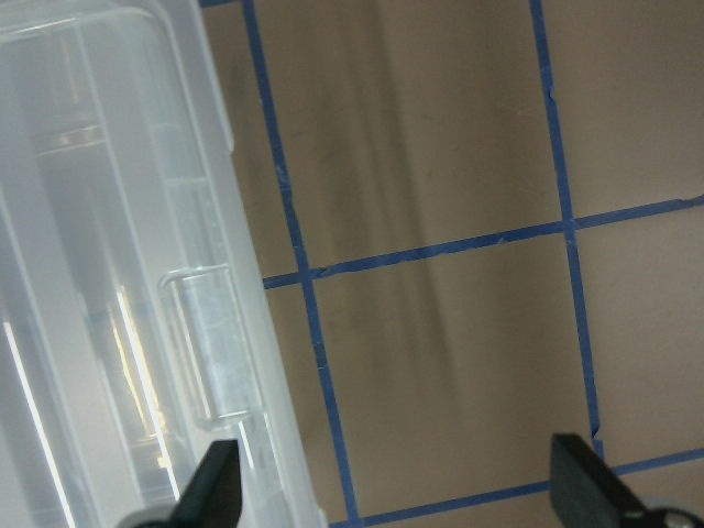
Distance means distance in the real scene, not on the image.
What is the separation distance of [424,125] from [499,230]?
11.3 cm

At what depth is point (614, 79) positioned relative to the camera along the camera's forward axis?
0.437 metres

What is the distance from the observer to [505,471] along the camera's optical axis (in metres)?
0.474

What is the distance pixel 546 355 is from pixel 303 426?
0.230 meters

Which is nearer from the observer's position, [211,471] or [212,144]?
[211,471]

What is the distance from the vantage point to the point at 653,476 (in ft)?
1.584

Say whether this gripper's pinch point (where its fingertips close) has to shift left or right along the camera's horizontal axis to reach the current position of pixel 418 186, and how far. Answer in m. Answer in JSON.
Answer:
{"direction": "right", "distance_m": 0.041}

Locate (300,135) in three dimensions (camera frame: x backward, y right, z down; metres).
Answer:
(-0.429, -0.049, -0.105)

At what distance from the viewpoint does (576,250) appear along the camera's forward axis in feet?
1.487

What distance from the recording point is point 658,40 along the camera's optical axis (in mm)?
435

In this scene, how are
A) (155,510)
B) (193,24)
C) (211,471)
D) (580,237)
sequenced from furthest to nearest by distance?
(580,237)
(155,510)
(193,24)
(211,471)

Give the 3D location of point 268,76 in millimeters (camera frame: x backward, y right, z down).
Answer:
(-423, -75, -153)

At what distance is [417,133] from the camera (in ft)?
1.425

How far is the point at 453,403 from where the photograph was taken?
46.4 centimetres

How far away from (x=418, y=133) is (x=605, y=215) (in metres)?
0.182

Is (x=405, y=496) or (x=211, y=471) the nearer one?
(x=211, y=471)

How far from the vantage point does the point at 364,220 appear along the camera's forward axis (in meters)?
0.441

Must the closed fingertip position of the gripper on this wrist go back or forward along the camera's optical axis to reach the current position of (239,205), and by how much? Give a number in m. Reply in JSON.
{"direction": "forward", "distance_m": 0.095}

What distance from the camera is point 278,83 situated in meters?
0.423

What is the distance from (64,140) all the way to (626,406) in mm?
530

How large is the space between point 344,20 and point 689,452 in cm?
50.6

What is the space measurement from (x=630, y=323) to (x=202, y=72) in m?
0.418

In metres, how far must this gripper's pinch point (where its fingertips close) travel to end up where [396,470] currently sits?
0.338

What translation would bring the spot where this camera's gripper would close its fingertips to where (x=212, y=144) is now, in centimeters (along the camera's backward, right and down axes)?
(-9.1, -8.3, -11.7)

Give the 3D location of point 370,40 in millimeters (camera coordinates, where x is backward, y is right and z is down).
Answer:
(-423, 10, -184)

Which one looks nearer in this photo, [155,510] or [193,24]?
[193,24]

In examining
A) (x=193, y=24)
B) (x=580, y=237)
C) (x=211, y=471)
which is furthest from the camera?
(x=580, y=237)
